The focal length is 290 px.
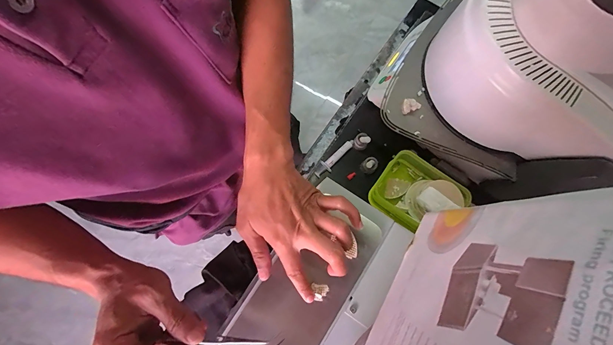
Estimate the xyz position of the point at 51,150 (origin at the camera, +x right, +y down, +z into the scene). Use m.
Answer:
(-0.196, -0.017, 0.222)

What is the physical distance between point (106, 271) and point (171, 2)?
270mm

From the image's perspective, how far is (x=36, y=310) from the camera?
1230 millimetres

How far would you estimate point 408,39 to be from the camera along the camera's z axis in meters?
0.63

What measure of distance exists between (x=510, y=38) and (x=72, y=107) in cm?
46.8

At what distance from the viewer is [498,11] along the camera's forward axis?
36.5cm

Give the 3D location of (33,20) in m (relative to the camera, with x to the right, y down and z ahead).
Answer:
(-0.152, -0.085, 0.161)

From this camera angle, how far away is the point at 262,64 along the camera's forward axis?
1.039 feet

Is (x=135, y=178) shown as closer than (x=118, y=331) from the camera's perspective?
No

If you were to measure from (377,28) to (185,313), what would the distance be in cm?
160.8

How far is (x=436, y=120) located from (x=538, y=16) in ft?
0.62

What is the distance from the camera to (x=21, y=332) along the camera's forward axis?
117.9cm

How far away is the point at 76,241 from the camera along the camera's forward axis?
32.5 cm

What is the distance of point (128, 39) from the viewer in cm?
21.5

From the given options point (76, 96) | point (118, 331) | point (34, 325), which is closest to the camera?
point (76, 96)

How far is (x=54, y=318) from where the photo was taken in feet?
4.02

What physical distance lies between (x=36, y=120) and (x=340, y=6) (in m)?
1.62

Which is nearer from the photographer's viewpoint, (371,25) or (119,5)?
(119,5)

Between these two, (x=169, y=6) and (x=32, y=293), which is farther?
(x=32, y=293)

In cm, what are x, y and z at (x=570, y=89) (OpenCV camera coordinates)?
(32.7, -10.3, 34.8)

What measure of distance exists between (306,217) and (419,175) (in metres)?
0.29

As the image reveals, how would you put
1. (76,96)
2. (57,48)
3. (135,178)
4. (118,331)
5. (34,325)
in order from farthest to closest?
(34,325) > (135,178) > (118,331) > (76,96) > (57,48)

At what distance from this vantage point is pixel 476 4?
1.251 feet
